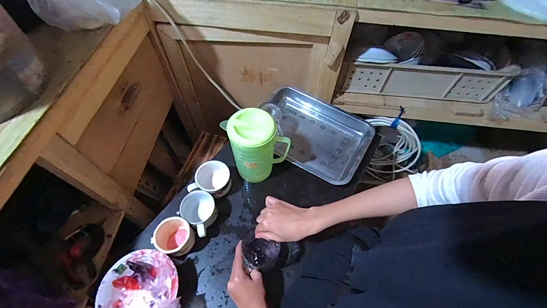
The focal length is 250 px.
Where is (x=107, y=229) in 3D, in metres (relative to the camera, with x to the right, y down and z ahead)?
(-0.432, 0.196, 0.639)

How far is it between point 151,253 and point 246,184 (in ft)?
0.921

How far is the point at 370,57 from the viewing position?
83.2 cm

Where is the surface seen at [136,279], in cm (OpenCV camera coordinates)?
(-29.3, 26.8, 52.4)

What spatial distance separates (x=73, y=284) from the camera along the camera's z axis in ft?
1.872

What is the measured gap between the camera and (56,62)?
505 millimetres

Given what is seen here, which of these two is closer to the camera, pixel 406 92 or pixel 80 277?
pixel 80 277

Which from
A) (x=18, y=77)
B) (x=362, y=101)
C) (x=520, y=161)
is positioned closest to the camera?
(x=520, y=161)

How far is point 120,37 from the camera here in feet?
1.988

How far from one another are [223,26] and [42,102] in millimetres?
478

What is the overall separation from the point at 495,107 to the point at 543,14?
0.340 metres

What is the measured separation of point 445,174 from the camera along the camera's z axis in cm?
38.6

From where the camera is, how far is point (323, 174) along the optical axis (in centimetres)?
69.1

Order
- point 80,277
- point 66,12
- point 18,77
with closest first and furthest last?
point 18,77 → point 66,12 → point 80,277

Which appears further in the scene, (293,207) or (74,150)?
(74,150)

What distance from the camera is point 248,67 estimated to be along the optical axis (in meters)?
0.859

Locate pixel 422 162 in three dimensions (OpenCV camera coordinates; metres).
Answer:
(0.852, 0.047, 1.405)

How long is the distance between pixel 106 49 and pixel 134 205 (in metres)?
0.420

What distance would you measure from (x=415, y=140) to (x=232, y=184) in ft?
2.605

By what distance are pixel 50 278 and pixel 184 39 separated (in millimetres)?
708

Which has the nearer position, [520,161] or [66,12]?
[520,161]

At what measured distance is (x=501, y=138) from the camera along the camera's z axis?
1.467 meters

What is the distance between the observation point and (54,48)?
1.748ft
